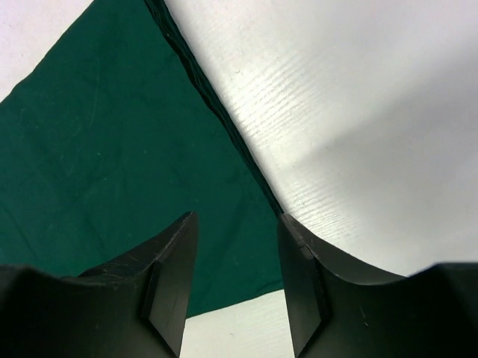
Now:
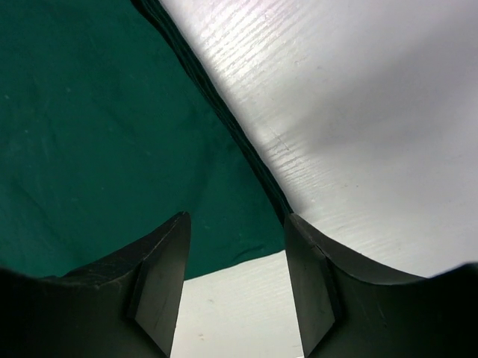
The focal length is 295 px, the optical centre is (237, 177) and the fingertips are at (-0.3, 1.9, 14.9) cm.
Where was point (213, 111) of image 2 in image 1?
[250, 173]
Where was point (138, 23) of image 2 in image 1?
[204, 112]
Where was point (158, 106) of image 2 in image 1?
[210, 167]
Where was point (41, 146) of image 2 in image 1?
[114, 191]
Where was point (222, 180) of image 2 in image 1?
[252, 224]
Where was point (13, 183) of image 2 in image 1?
[84, 219]
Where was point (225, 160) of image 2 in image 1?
[256, 209]
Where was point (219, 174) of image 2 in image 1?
[250, 220]
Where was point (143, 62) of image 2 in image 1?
[204, 137]
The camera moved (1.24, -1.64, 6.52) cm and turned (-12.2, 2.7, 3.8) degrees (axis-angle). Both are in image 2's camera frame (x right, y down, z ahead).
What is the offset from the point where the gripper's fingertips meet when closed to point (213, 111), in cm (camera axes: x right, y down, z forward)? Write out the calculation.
In image 1: (250, 173)
Lens distortion: small
With the camera's turn undone = (250, 173) rotated by (12.2, -2.7, -3.8) degrees = (234, 109)
Disparity in x = 234 − 213 = 21 px
Pixels from centre = 234 − 237 = -3 px
Depth = (focal length × move right − pixels from centre × move ahead) ÷ disparity = (295 × 1.24 − (-3) × 6.52) ÷ 21 = (365.8 − (-19.56)) ÷ 21 = 385.36 ÷ 21 = 18.4 cm
Right of the camera = (x − centre x) × depth ÷ focal length = (213 − 237) × 18.4 ÷ 295 = -1.5 cm
Down from the camera = (y − centre y) × depth ÷ focal length = (111 − 177) × 18.4 ÷ 295 = -4.1 cm
Offset = (right, down, depth) − fingertips = (-1.5, -4.1, 18.4) − (-0.3, 1.9, 14.9) = (-1.2, -6.0, 3.5) cm
Would the fingertips close on that exact spot? no
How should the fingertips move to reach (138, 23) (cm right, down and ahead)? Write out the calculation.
In image 1: (204, 112)
Lens distortion: small
With the camera's turn undone = (204, 112) rotated by (12.2, -2.7, -3.8) degrees = (180, 44)
Disparity in x = 180 − 138 = 42 px
Pixels from centre = 180 − 237 = -57 px
Depth = (focal length × move right − pixels from centre × move ahead) ÷ disparity = (295 × 1.24 − (-57) × 6.52) ÷ 42 = (365.8 − (-371.64)) ÷ 42 = 737.44 ÷ 42 = 17.6 cm
Right of the camera = (x − centre x) × depth ÷ focal length = (138 − 237) × 17.6 ÷ 295 = -5.9 cm
Down from the camera = (y − centre y) × depth ÷ focal length = (23 − 177) × 17.6 ÷ 295 = -9.2 cm
Offset = (right, down, depth) − fingertips = (-5.9, -9.2, 17.6) − (-0.3, 1.9, 14.9) = (-5.6, -11.1, 2.7) cm
Would the fingertips close on that exact spot? no
